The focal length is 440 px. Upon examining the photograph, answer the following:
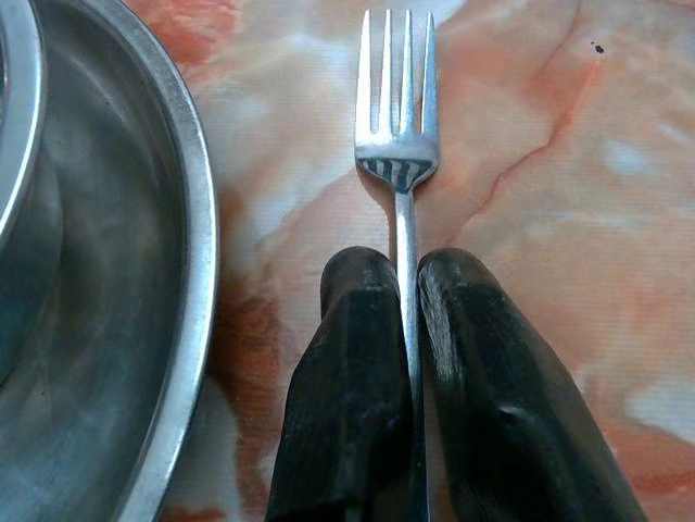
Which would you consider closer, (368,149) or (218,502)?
(218,502)

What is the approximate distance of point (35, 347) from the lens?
0.09 m

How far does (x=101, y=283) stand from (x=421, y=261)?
7.4cm

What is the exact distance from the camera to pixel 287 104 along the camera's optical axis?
4.93 inches

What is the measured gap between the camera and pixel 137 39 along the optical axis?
9.1cm

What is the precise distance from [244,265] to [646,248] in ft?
0.33

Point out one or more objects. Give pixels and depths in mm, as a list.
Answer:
- steel fork [399,143]: 124 mm

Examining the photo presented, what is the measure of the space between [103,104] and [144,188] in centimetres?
2.7

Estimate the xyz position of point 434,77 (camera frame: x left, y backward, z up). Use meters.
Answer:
(-0.028, -0.134, 0.055)

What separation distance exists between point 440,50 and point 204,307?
4.38 inches

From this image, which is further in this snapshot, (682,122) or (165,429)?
(682,122)

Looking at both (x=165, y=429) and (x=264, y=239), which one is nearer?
(x=165, y=429)

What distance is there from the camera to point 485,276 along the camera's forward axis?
3.26 inches

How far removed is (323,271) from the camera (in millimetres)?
103

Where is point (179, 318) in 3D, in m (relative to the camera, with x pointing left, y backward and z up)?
(0.026, -0.069, -0.010)

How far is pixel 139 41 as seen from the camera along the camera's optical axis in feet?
0.30

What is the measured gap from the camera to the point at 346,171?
0.12 metres

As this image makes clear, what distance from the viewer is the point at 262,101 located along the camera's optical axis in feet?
0.41
